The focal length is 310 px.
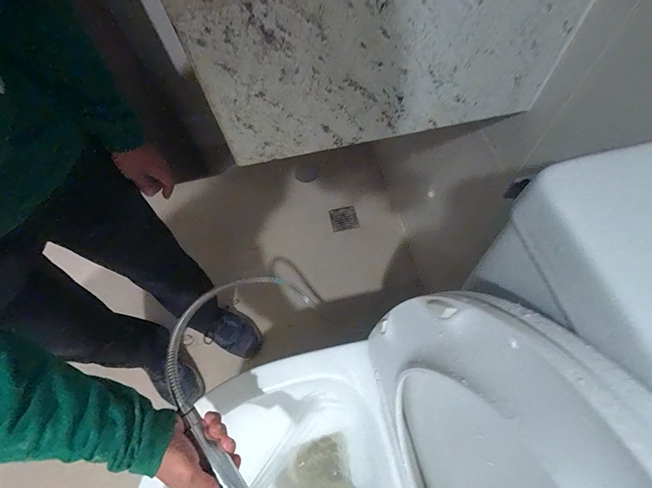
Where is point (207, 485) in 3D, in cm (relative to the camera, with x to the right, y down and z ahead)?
(-13.7, 27.8, 36.2)

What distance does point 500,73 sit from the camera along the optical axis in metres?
0.363

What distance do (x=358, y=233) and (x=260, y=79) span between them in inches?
35.46

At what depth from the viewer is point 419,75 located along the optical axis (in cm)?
35.1

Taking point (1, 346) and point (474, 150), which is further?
point (474, 150)

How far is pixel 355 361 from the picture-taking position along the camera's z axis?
549mm

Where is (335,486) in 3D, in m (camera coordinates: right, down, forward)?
(0.019, 0.484, 0.628)

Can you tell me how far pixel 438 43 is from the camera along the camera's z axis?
0.321 meters

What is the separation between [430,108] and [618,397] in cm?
34.6

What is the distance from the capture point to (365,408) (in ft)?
1.772

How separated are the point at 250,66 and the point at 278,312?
2.671 ft

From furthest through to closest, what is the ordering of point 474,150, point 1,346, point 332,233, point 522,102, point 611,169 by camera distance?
point 332,233, point 474,150, point 522,102, point 1,346, point 611,169

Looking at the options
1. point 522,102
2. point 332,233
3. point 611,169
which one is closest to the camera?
point 611,169

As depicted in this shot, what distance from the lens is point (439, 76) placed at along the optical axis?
35.7 centimetres

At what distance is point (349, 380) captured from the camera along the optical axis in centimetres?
54.6

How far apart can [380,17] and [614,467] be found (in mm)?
357

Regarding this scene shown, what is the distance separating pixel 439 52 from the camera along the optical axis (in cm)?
33.2

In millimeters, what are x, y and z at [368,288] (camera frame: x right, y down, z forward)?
(148, 154, 1093)

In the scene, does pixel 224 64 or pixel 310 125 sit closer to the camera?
pixel 224 64

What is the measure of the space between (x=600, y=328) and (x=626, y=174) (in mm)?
118

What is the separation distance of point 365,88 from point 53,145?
413 mm

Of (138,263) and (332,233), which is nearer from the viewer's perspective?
(138,263)

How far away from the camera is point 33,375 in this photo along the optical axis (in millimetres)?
293
